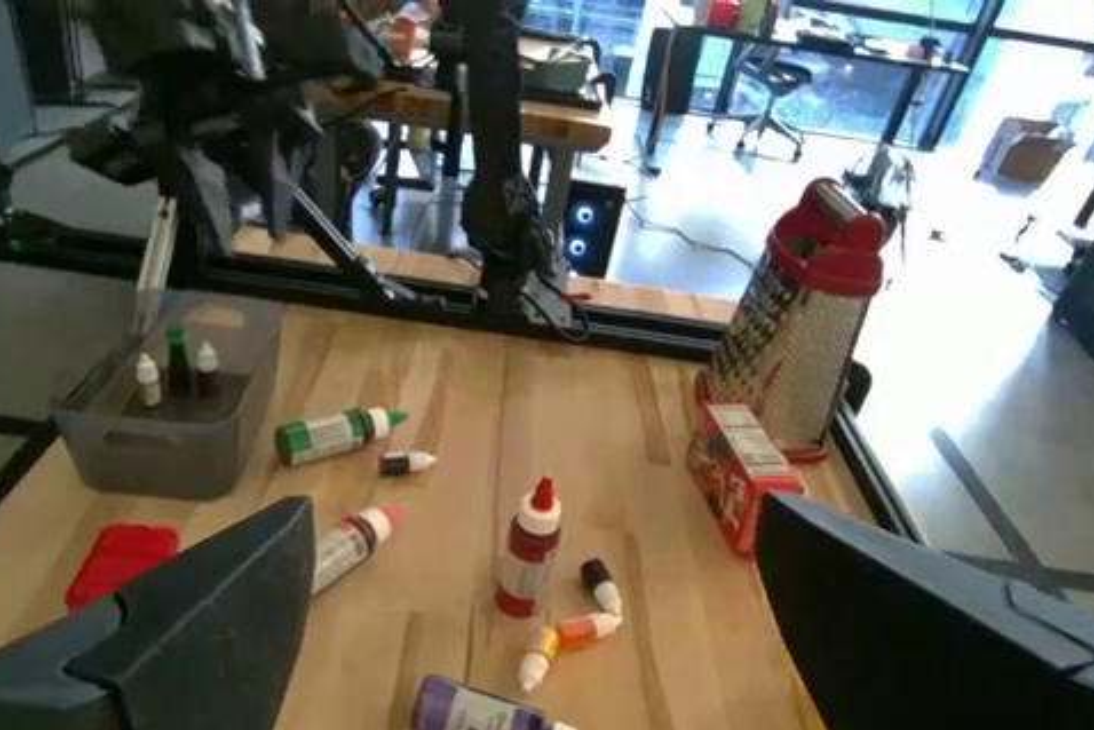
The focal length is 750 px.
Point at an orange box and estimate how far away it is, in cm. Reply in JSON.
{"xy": [740, 467], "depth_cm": 59.8}
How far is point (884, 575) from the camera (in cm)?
7.8
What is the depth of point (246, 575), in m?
0.08
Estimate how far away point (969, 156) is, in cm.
436.2
